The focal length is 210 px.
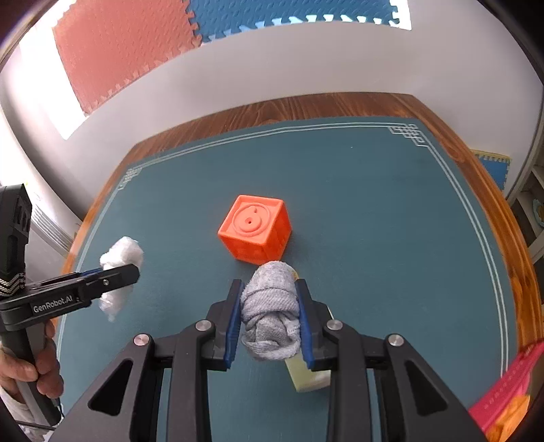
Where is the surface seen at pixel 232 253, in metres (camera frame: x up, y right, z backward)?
(-0.023, -0.039, -0.229)

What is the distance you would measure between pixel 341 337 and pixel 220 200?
0.270 meters

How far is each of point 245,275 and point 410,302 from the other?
17.9cm

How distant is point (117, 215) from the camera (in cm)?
37.2

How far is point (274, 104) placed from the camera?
483mm

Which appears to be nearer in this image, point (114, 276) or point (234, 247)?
point (114, 276)

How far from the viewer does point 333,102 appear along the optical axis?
1.415 feet

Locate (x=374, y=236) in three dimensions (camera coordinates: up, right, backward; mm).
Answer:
(-5, 121, -214)

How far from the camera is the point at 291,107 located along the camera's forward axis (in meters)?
0.450

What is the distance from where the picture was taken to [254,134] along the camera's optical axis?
39.7cm

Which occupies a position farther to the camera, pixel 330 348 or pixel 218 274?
pixel 218 274

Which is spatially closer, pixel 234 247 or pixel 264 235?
pixel 264 235

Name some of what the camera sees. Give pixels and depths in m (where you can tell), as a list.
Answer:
- rolled grey cloth [270,312]: 0.095 m
- orange cube [255,233]: 0.190 m
- pink container [510,384]

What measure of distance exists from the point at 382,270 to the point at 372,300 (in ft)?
0.110

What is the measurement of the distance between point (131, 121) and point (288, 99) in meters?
0.557

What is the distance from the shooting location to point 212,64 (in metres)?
0.432

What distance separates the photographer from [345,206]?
0.246 meters

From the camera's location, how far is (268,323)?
0.092 metres
